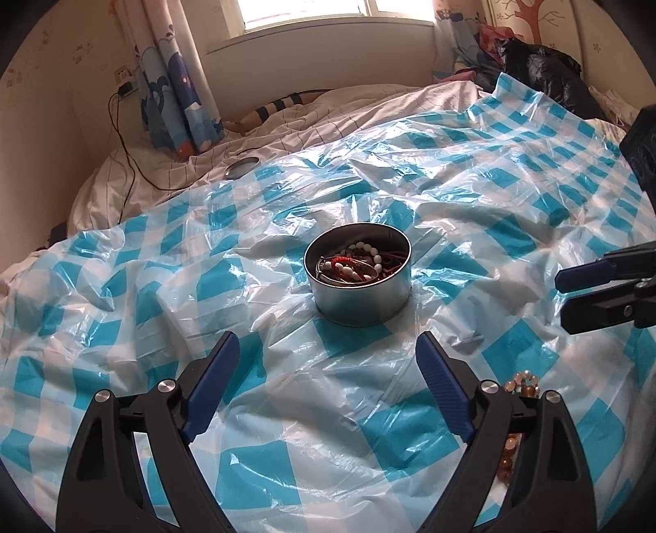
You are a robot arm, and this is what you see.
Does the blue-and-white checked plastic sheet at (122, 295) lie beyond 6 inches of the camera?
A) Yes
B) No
A
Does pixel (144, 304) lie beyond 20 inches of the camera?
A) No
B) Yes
A
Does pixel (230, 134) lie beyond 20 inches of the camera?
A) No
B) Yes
B
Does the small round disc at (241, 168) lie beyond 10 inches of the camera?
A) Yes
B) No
A
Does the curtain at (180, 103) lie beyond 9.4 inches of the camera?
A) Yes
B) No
A
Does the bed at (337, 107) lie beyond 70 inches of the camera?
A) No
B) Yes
A
